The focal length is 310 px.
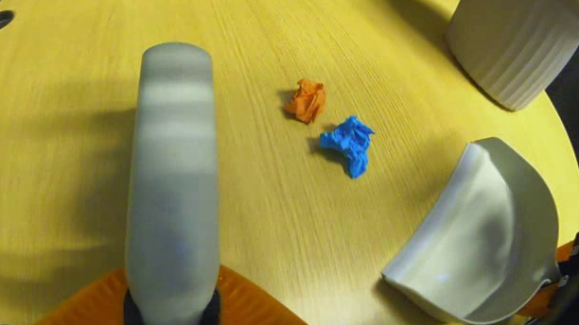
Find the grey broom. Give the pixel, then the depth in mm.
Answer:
(171,161), 114 mm

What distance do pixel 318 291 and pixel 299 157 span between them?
114 millimetres

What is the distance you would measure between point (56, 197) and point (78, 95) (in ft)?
0.343

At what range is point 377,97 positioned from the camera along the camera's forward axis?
0.970 ft

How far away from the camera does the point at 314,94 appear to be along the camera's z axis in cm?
25.2

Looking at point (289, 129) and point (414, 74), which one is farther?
point (414, 74)

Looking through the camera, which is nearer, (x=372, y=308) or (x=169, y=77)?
(x=169, y=77)

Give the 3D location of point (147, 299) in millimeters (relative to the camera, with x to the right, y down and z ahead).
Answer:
(-47, 61, 95)

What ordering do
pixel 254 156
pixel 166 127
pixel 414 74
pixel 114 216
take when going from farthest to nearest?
1. pixel 414 74
2. pixel 254 156
3. pixel 114 216
4. pixel 166 127

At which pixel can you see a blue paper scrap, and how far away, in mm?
(349, 142), 240 mm

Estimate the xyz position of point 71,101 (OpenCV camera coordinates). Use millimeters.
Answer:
(-175, -56, 195)

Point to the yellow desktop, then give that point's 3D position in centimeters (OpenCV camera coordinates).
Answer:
(18, 161), at (-19.6, 0.5, 15.7)

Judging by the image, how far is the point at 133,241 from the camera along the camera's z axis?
0.332ft

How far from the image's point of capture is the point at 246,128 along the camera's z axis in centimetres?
23.4

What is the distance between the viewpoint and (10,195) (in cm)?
14.5

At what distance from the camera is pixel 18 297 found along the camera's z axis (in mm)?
120

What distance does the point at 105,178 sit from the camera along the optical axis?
0.180 meters

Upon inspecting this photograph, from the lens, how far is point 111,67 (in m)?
0.223

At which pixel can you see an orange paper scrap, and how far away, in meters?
[307,100], 0.252 meters

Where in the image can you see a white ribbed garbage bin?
[515, 25]

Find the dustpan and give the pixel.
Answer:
[477,232]

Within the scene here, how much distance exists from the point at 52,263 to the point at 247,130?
0.180m

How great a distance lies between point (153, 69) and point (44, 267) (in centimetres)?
16.0
